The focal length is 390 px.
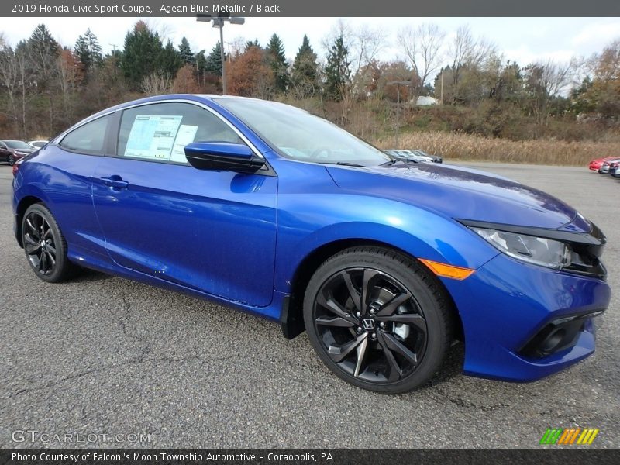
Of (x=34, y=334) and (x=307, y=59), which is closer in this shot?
(x=34, y=334)

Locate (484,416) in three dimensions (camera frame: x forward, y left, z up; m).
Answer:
(1.78, -0.79, -0.84)

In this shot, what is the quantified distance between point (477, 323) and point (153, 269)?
6.37 ft

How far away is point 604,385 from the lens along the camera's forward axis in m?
2.00

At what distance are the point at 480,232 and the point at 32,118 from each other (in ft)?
186

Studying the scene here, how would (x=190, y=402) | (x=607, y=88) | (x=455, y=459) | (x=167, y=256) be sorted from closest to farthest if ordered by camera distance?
(x=455, y=459) < (x=190, y=402) < (x=167, y=256) < (x=607, y=88)

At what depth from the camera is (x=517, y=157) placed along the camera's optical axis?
35.7 meters

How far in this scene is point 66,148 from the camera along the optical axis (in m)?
3.16

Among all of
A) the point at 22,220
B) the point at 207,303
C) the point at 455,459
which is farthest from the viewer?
the point at 22,220

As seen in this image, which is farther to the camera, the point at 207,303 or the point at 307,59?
the point at 307,59

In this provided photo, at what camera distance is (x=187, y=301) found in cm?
294

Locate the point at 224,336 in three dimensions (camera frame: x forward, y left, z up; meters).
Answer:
(2.47, 0.54, -0.66)

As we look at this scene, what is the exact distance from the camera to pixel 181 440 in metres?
1.61

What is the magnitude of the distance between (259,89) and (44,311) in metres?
41.9

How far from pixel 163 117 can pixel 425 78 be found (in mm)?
72492

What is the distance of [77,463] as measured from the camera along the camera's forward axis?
1.49 metres

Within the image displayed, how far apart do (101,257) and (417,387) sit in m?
2.33

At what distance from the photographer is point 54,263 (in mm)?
3213

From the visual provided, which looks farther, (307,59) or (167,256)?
(307,59)

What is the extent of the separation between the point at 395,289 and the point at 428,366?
369 mm

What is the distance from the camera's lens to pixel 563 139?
48.6m

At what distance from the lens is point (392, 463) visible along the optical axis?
1522 millimetres

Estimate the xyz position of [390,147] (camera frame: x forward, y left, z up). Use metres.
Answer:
(38.59, -7.92, 8.38)
